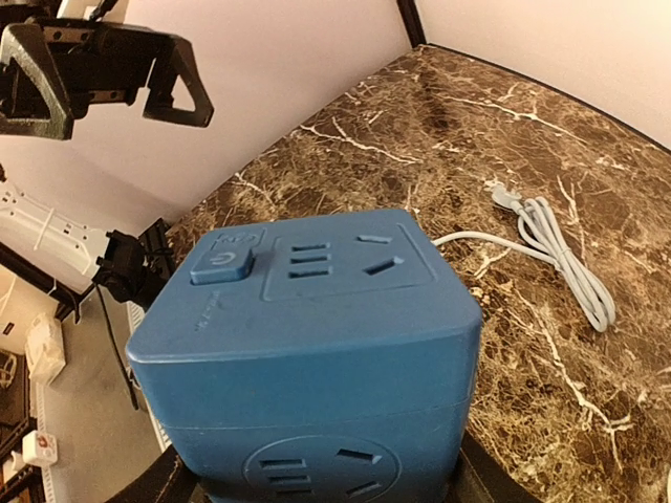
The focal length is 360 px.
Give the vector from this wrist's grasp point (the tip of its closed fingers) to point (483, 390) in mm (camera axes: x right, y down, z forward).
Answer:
(159, 88, 227)

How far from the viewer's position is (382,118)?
60.4cm

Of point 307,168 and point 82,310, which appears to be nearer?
point 307,168

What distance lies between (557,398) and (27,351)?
934 mm

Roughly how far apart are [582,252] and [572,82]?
33.1 cm

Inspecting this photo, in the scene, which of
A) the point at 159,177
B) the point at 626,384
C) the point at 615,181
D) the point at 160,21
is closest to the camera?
the point at 626,384

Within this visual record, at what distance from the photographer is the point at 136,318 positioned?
57.9cm

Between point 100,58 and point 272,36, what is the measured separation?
1.654 ft

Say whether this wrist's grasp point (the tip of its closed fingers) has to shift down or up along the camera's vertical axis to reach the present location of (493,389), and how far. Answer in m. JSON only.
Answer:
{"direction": "down", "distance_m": 0.086}

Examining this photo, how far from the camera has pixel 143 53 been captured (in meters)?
0.21

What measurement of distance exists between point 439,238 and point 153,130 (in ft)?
1.78

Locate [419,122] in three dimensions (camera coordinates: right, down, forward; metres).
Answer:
(0.159, -0.219, 0.564)

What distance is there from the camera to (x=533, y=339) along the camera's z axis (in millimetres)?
325

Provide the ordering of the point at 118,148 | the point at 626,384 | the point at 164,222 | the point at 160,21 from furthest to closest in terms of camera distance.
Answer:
the point at 164,222
the point at 118,148
the point at 160,21
the point at 626,384

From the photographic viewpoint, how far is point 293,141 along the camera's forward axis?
0.67 meters

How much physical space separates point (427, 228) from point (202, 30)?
0.51m

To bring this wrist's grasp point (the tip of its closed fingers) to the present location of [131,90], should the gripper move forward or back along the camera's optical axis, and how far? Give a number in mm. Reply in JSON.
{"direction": "forward", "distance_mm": 133}

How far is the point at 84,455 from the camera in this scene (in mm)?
462

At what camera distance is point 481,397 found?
318mm

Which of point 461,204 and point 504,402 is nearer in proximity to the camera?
point 504,402

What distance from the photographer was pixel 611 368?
270mm

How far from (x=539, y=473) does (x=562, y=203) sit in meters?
0.32

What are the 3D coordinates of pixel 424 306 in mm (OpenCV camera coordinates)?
(15, 8, 54)

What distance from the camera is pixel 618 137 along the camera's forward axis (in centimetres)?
39.2

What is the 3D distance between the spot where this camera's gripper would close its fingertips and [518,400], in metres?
0.30

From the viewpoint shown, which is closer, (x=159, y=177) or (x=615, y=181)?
(x=615, y=181)

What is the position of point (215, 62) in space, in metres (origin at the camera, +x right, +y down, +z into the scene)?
(-0.203, -0.350, 0.580)
